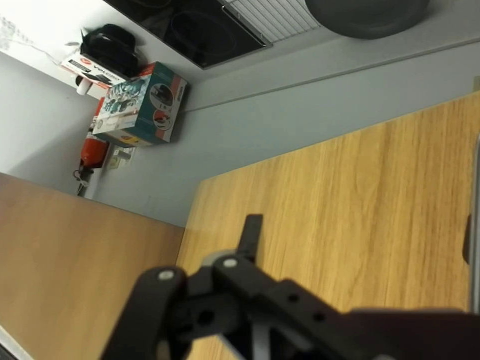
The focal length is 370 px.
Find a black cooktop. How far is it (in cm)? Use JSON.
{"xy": [201, 28], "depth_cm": 102.4}
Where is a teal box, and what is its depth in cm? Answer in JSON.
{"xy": [137, 111], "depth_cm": 116.8}
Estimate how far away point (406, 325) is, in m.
0.09
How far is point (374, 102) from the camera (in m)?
0.84
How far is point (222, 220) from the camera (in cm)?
43.9
